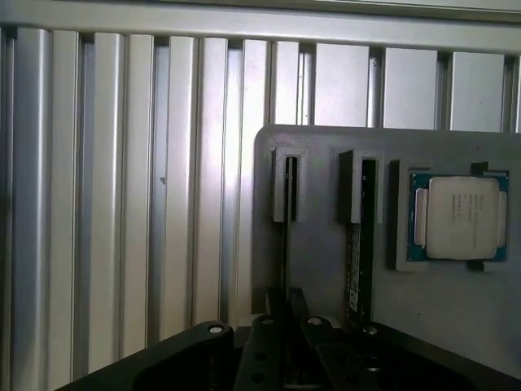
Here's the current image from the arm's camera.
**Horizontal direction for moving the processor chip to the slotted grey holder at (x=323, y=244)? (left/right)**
left

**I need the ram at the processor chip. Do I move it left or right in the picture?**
right

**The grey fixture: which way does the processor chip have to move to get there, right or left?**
left

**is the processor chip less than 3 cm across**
no

